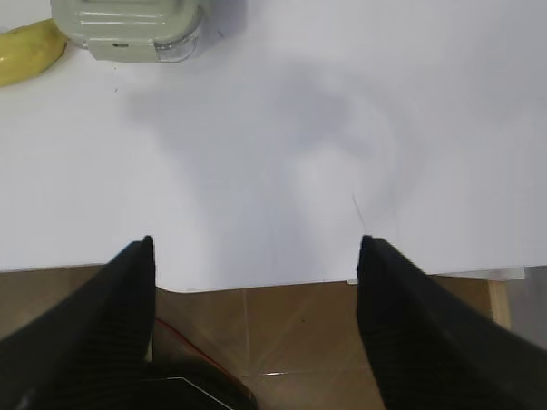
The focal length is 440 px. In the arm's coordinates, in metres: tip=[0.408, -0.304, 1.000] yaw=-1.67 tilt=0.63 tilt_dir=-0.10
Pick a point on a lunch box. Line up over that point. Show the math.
Lunch box: pixel (131, 12)
Going straight down, the gripper lands at: (251, 268)
Error right in the picture ≈ -0.078 m
Error up in the picture ≈ 0.166 m
Picture right, in the arm's axes = (cos(yaw), sin(yaw)) = (cos(-1.67), sin(-1.67)) = (-0.099, -0.995)
Picture up, in the arm's axes = (-sin(yaw), cos(yaw)) = (0.995, -0.099)
Move = error right · picture right + error up · picture up = -0.078 · (-0.099, -0.995) + 0.166 · (0.995, -0.099) = (0.173, 0.061) m
Goal = tip + move = (0.408, -0.304) + (0.173, 0.061) = (0.581, -0.243) m
Distance to move = √(0.173² + 0.061²) = 0.183 m
Lined up to begin with (within 0.02 m)? 0.183 ≥ 0.02, so no
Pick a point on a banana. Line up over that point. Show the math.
Banana: pixel (12, 52)
Going straight down, the gripper lands at: (251, 268)
Error right in the picture ≈ -0.169 m
Error up in the picture ≈ 0.153 m
Picture right, in the arm's axes = (cos(yaw), sin(yaw)) = (cos(-1.67), sin(-1.67)) = (-0.099, -0.995)
Picture up, in the arm's axes = (-sin(yaw), cos(yaw)) = (0.995, -0.099)
Move = error right · picture right + error up · picture up = -0.169 · (-0.099, -0.995) + 0.153 · (0.995, -0.099) = (0.169, 0.153) m
Goal = tip + move = (0.408, -0.304) + (0.169, 0.153) = (0.577, -0.151) m
Distance to move = √(0.169² + 0.153²) = 0.228 m
Lined up to begin with (within 0.02 m)? 0.228 ≥ 0.02, so no
